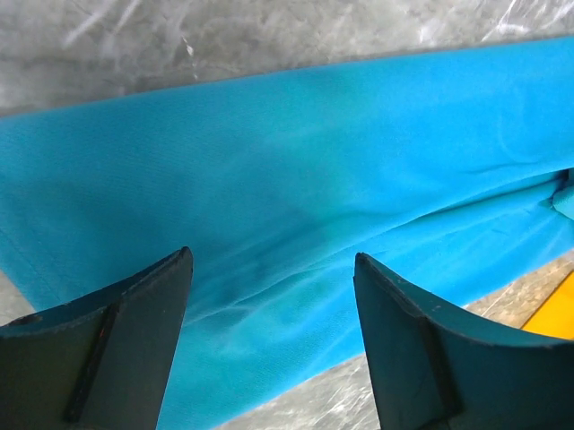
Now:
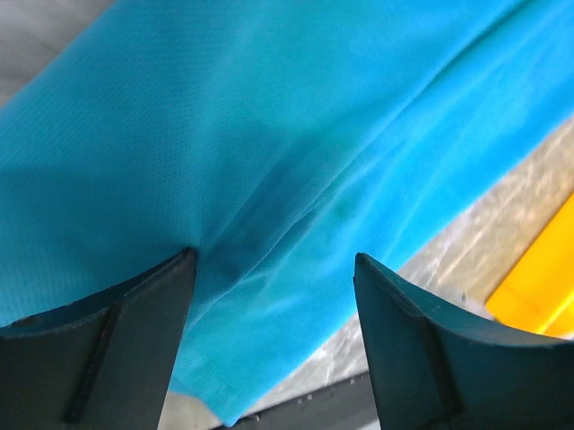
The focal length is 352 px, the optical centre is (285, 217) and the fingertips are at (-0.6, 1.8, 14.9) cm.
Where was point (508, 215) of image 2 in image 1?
[493, 313]
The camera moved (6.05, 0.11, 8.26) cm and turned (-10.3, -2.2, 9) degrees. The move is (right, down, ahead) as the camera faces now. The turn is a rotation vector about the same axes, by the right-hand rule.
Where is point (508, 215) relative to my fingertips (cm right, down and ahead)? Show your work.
Same point in image 1: (493, 313)
Lens distortion: small
Corrected for the turn = (493, 313) rotated by (10.3, 2.2, -9) degrees = (514, 215)
Disparity in x = 514 - 508 = 6 px, too small to triangulate
Depth by eye ≈ 31.6 cm
Right of the camera ≈ 20.2 cm
Down from the camera ≈ -0.2 cm
From the fingertips = (right, down, depth) - fingertips = (20.2, -0.2, 31.6) - (-0.6, 1.8, 14.9) = (20.8, -2.0, 16.7) cm
Is that point where the fingertips would close? no
